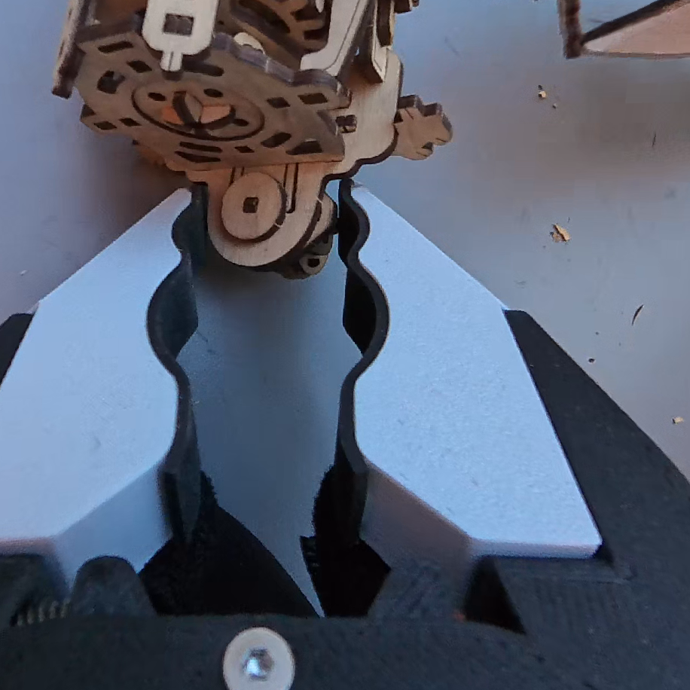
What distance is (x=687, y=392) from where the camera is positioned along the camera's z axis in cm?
21.4

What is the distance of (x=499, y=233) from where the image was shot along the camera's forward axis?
0.19m

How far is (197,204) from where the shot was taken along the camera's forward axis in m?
0.12

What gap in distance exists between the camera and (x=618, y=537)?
0.07 m

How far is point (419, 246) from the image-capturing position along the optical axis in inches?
4.32
